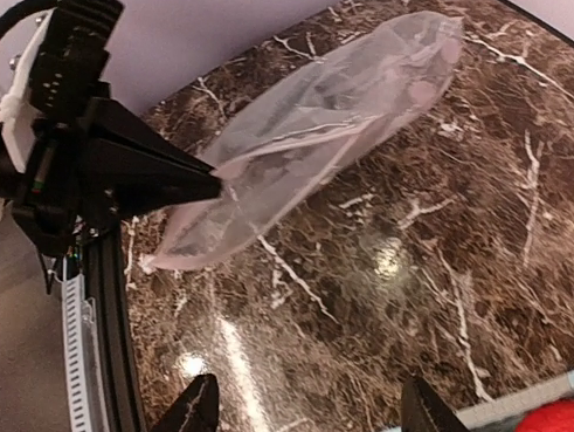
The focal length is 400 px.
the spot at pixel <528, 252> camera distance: 0.332 meters
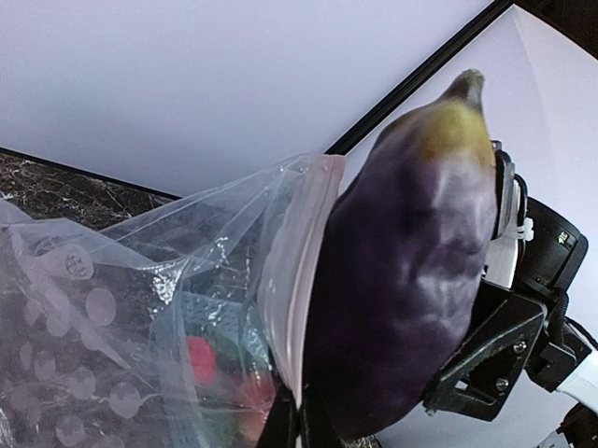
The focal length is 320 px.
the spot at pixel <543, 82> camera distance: 0.534 meters
